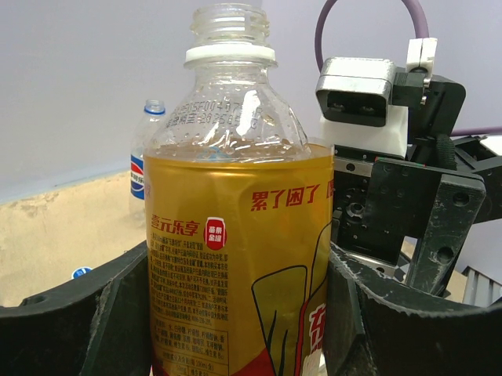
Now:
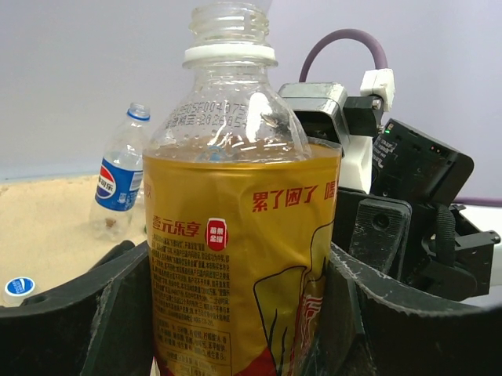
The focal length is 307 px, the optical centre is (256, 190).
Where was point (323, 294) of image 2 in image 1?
on the gripper
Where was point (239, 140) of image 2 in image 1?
moved
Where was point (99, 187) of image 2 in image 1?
[132, 181]
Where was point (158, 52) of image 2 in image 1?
[164, 45]
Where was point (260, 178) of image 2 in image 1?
moved
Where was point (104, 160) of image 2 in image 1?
[132, 156]
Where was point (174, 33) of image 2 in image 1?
[176, 22]
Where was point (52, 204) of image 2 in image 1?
[97, 202]
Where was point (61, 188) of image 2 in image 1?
[101, 187]
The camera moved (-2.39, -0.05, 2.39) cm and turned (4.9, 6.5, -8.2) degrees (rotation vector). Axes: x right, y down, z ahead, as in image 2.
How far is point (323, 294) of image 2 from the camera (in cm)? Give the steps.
Same point in image 1: it moves with the camera, so can't triangulate
Depth ~ 7.9 cm
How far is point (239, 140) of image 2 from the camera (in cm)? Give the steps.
Same point in image 1: it moved, so can't triangulate
Depth ~ 9.0 cm
